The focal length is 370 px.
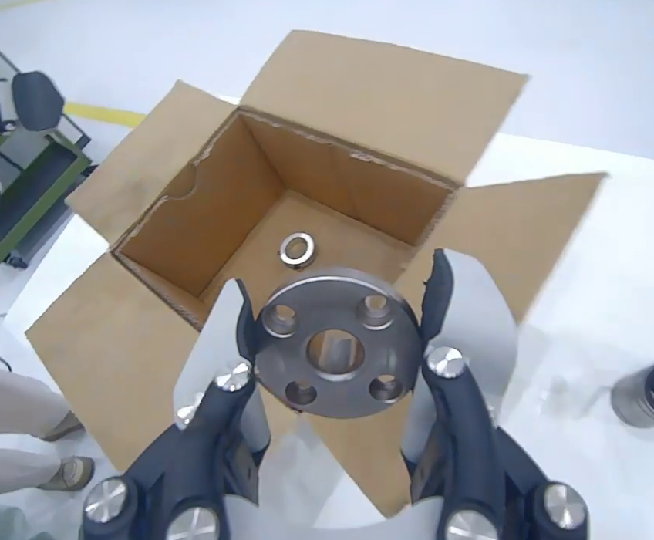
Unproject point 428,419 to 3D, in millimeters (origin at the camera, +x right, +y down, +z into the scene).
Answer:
(22, 33, 78)

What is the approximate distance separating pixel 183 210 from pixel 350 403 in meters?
0.414

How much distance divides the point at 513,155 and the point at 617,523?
43.8cm

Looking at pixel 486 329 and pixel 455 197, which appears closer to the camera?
pixel 486 329

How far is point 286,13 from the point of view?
7.077 ft

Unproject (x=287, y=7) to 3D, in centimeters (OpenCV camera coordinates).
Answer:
(-24.4, -153.9, 218.9)

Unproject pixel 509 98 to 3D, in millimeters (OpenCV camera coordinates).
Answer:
(157, -150, 314)

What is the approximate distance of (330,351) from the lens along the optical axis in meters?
0.117

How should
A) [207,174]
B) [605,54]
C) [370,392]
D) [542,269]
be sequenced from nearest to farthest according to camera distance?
[370,392], [542,269], [207,174], [605,54]

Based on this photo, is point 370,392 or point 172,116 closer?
point 370,392

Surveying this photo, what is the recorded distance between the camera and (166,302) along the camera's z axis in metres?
0.361

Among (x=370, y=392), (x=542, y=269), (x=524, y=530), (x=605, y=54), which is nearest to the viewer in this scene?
(x=524, y=530)

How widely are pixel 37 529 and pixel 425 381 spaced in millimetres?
993

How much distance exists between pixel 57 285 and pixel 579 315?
2.647ft

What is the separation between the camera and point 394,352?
10.5 cm

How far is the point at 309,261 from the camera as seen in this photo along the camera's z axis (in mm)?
505

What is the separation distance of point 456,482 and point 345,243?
0.452 metres

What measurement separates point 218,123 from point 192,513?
469mm

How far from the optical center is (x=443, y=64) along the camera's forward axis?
1.156 ft

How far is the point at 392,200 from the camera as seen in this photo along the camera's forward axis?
0.406 meters

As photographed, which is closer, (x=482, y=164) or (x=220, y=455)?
(x=220, y=455)

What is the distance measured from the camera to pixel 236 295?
0.384 ft

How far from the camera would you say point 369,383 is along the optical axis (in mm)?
110
